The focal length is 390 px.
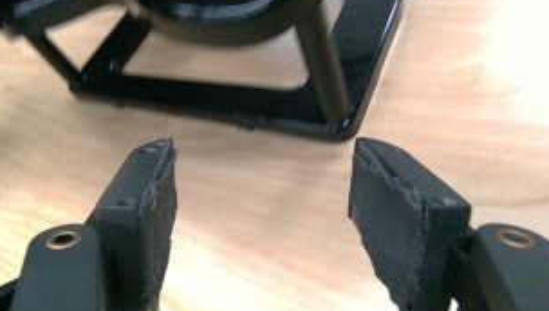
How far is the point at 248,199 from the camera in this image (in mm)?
233

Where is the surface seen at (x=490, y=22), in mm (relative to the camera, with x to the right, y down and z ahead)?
(130, -81, 251)

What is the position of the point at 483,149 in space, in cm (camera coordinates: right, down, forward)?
(10.3, -0.3, 20.8)

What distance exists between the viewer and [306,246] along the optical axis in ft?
0.677

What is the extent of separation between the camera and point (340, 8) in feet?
0.995

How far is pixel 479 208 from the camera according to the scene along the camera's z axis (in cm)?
19.2

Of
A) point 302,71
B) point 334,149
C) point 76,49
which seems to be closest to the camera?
point 334,149

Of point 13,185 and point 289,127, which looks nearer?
point 289,127

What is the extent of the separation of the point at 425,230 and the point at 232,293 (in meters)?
0.150

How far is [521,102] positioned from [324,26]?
114 millimetres

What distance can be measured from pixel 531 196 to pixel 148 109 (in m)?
0.250

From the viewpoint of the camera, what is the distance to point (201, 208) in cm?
23.9

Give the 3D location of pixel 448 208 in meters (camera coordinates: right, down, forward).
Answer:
(0.030, 0.009, 0.073)

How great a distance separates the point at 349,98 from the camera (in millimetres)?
236

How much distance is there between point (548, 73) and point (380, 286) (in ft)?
0.474

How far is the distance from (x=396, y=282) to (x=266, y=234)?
0.449 feet

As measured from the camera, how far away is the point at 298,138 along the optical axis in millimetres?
246

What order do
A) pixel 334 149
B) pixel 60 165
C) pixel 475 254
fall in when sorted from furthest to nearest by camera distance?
pixel 60 165, pixel 334 149, pixel 475 254

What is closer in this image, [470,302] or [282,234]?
[470,302]

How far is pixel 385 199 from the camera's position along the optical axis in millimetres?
87

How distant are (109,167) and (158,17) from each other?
15.1cm

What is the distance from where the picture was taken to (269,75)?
286 mm

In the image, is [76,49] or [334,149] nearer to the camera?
[334,149]
